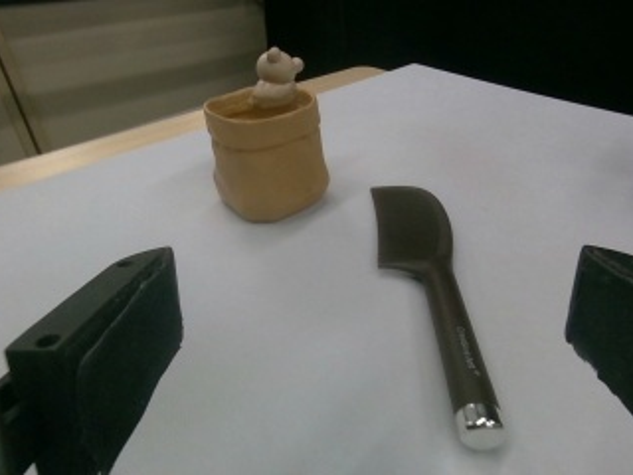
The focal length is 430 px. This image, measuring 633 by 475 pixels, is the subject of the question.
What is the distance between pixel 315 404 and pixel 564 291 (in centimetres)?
16.8

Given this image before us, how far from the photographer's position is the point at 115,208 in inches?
12.83

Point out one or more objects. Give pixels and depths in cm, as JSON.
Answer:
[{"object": "comb", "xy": [434, 287], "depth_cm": 23.9}]

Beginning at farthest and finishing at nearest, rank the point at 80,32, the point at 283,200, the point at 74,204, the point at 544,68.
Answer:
the point at 80,32
the point at 544,68
the point at 74,204
the point at 283,200

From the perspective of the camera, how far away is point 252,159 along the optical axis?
278 mm

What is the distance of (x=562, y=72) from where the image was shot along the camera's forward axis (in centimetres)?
82.2

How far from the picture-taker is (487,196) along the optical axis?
34.3 centimetres

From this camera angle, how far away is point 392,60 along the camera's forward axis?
1213mm

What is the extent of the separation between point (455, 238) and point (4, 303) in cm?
28.2

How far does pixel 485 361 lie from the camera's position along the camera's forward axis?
21.6 cm

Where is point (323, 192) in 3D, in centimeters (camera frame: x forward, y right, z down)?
(33.1, 0.6, -3.4)

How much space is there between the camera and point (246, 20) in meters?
1.657

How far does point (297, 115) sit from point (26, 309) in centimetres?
19.5

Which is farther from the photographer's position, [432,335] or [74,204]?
[74,204]

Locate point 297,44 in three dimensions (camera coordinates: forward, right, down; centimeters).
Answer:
(142.6, -6.2, -64.1)

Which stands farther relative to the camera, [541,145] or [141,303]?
[541,145]

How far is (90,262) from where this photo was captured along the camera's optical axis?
277 mm

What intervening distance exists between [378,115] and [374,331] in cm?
31.3
